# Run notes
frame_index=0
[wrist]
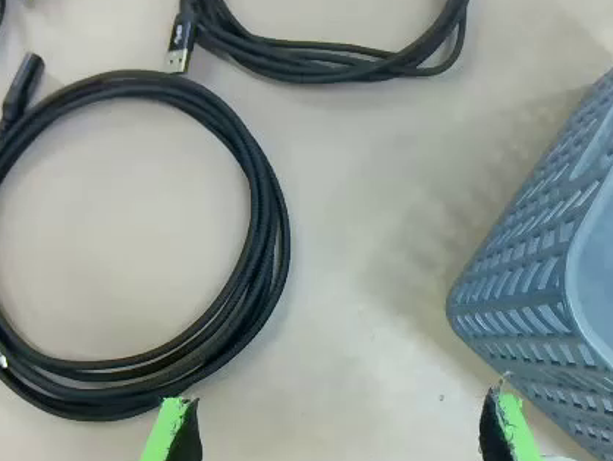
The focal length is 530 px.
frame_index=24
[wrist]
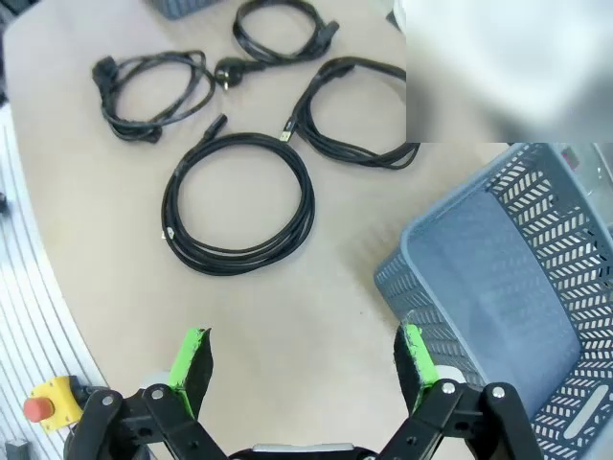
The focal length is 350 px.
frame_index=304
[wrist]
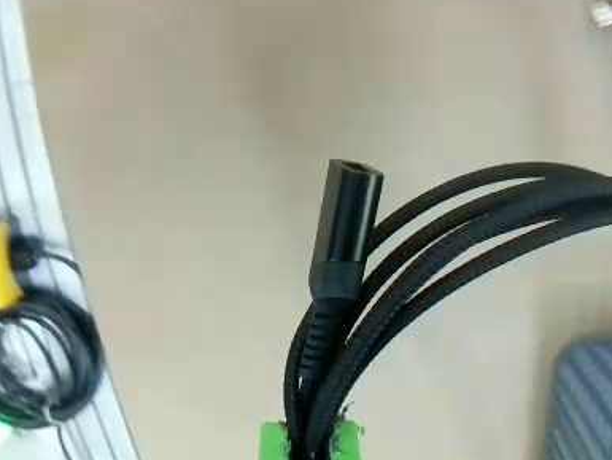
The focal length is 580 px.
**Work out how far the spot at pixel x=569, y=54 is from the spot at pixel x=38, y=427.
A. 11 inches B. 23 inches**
B

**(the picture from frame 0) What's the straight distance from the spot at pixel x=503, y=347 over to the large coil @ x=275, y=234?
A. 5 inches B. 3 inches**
A

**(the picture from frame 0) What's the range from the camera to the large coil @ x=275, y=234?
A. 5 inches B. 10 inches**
B

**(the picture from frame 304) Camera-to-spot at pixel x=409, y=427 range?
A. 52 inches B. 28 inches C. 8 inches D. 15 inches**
D

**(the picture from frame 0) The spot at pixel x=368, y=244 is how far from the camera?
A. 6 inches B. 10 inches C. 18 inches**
B

